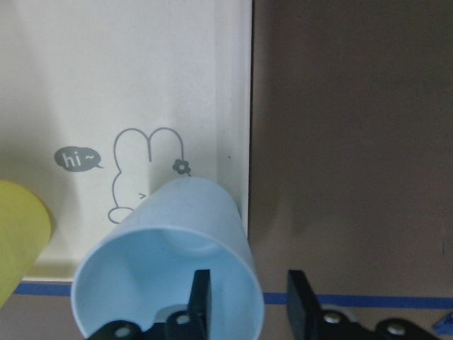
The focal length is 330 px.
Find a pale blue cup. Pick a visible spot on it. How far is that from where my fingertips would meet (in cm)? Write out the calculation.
Where the fingertips would meet: at (253, 289), depth: about 16.0 cm
Pale blue cup: at (170, 263), depth: about 20.1 cm
Forward = object depth - fingertip depth = 20.1 - 16.0 = 4.1 cm
Right of the fingertips: about -4.8 cm
Down from the fingertips: about -0.1 cm
Total distance = sqrt(forward^2 + right^2 + down^2) = sqrt(4.1^2 + (-4.8)^2 + (-0.1)^2) = 6.3 cm
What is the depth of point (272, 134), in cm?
19.2
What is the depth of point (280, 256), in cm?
21.9
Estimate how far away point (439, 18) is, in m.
0.169
